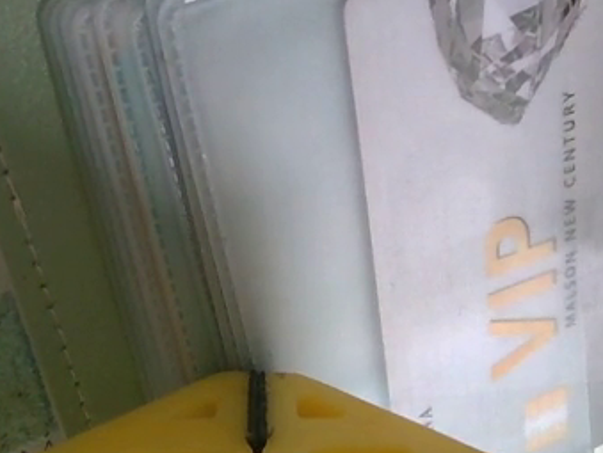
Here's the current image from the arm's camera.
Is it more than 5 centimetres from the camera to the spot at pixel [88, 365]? yes
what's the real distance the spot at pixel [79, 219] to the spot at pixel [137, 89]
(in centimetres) 1.8
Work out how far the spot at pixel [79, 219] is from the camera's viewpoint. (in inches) 3.2
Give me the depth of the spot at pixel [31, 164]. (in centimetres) 7.7
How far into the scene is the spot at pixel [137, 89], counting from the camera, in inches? 2.9
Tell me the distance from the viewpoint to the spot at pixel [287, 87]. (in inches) 3.0
